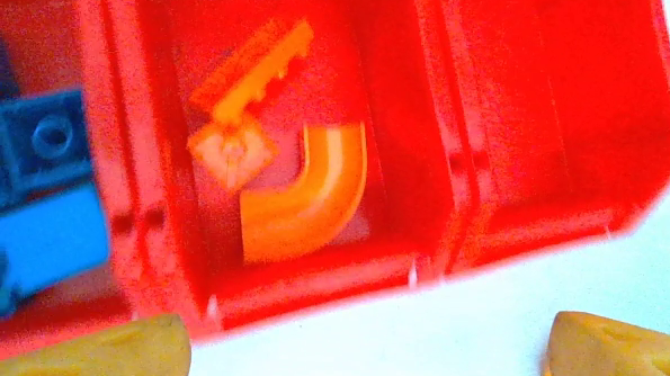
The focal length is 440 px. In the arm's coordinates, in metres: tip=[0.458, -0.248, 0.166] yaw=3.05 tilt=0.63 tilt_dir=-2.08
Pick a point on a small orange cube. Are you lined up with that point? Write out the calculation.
Small orange cube: pixel (230, 155)
Spot straight below the gripper: (302, 280)
Error right in the picture: about -0.030 m
Error up in the picture: about 0.057 m
Picture right, in the arm's axes = (cos(yaw), sin(yaw)) = (cos(3.05), sin(3.05)) = (-0.996, 0.091)
Picture up, in the arm's axes = (-sin(yaw), cos(yaw)) = (-0.091, -0.996)
Move = error right * picture right + error up * picture up = -0.030 * (-0.996, 0.091) + 0.057 * (-0.091, -0.996) = (0.025, -0.060) m
New position = tip + move = (0.458, -0.248) + (0.025, -0.060) = (0.483, -0.308) m
Length of the move = sqrt(0.025^2 + (-0.060)^2) = 0.065 m
Lined up (within 0.02 m)? 0.065 >= 0.02, so no
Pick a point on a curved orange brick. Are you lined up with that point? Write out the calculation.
Curved orange brick: pixel (310, 200)
Spot straight below the gripper: (302, 280)
Error right in the picture: about 0.008 m
Error up in the picture: about 0.036 m
Picture right, in the arm's axes = (cos(yaw), sin(yaw)) = (cos(3.05), sin(3.05)) = (-0.996, 0.091)
Picture up, in the arm's axes = (-sin(yaw), cos(yaw)) = (-0.091, -0.996)
Move = error right * picture right + error up * picture up = 0.008 * (-0.996, 0.091) + 0.036 * (-0.091, -0.996) = (-0.011, -0.035) m
New position = tip + move = (0.458, -0.248) + (-0.011, -0.035) = (0.447, -0.283) m
Length of the move = sqrt((-0.011)^2 + (-0.035)^2) = 0.037 m
Lined up (within 0.02 m)? 0.037 >= 0.02, so no
